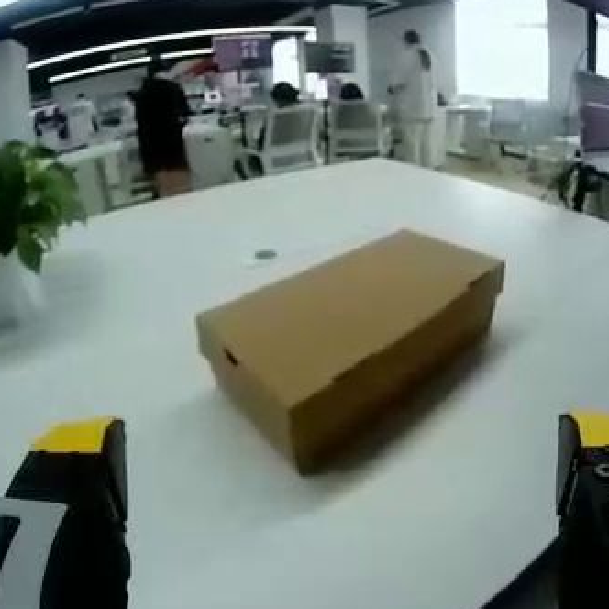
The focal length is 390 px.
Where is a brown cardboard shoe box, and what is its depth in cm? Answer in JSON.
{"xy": [351, 336], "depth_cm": 31.2}
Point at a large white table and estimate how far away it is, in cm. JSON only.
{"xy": [164, 547], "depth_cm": 20.5}
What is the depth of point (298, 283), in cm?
38.8
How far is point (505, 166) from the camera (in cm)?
447.6
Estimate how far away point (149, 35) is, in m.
5.26
